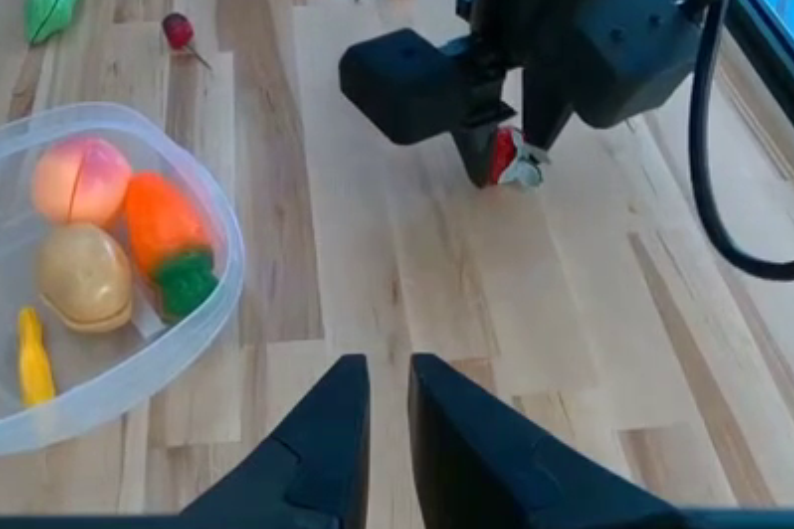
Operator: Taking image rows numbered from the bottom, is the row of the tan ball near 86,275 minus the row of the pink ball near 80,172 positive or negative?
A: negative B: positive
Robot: A: negative
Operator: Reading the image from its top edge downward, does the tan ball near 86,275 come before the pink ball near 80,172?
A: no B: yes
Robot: A: no
